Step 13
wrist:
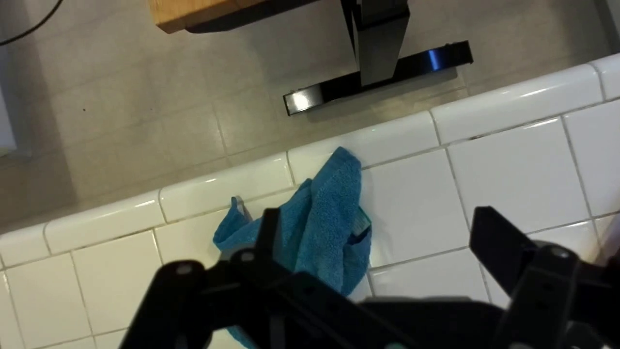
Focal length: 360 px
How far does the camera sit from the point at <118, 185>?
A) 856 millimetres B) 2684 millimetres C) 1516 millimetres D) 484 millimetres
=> C) 1516 millimetres
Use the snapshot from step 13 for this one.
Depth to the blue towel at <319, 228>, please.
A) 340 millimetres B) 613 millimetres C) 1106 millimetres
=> A) 340 millimetres
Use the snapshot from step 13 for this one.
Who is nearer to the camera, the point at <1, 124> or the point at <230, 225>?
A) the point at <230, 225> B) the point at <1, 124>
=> A) the point at <230, 225>
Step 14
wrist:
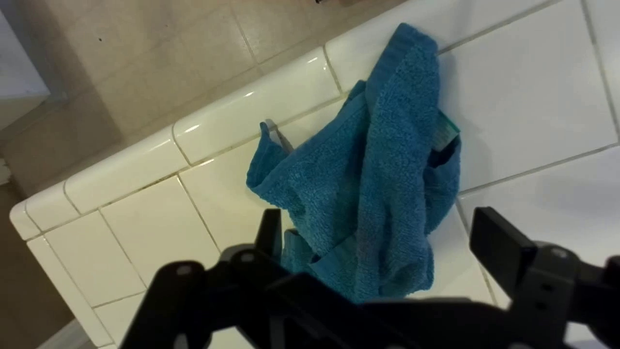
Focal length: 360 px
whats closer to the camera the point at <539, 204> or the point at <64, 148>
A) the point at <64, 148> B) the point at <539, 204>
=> B) the point at <539, 204>
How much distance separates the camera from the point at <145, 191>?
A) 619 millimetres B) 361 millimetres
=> B) 361 millimetres
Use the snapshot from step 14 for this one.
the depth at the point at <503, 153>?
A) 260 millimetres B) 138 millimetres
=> A) 260 millimetres
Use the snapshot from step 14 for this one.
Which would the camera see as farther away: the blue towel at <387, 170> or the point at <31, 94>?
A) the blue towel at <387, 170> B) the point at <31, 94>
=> B) the point at <31, 94>
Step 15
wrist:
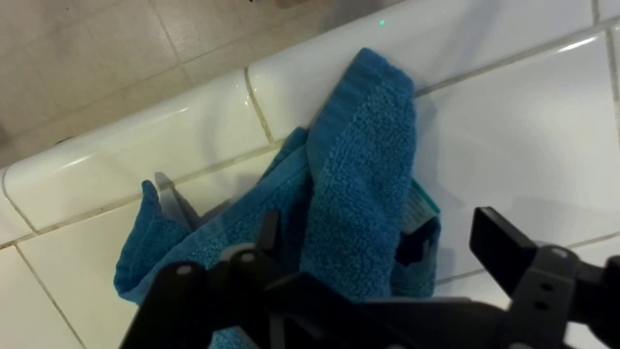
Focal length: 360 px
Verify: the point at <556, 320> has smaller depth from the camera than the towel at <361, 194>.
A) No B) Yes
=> B) Yes
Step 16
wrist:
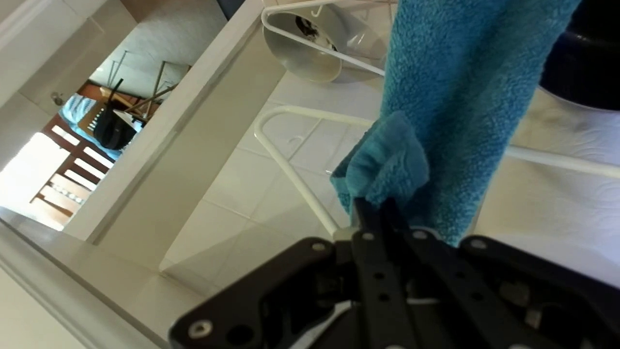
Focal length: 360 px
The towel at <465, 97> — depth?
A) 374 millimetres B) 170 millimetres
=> B) 170 millimetres
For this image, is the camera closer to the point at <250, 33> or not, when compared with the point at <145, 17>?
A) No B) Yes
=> B) Yes
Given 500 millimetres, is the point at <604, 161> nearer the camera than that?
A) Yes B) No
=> A) Yes
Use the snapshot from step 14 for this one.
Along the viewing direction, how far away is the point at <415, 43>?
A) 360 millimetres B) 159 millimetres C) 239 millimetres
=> C) 239 millimetres
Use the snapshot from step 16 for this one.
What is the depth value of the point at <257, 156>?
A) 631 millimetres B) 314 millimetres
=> A) 631 millimetres
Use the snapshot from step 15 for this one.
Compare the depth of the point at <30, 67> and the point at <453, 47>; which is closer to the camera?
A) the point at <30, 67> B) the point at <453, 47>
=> B) the point at <453, 47>
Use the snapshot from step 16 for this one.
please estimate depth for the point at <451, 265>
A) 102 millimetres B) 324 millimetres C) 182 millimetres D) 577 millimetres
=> A) 102 millimetres
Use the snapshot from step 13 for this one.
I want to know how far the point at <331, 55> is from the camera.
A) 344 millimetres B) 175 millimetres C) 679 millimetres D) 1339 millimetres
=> D) 1339 millimetres
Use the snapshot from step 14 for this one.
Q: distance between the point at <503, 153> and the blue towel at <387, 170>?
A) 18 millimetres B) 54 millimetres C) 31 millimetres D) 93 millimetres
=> D) 93 millimetres
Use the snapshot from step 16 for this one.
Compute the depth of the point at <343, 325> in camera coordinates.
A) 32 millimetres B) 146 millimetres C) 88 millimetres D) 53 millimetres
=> C) 88 millimetres
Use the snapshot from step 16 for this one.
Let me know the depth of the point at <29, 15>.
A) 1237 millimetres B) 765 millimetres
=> A) 1237 millimetres
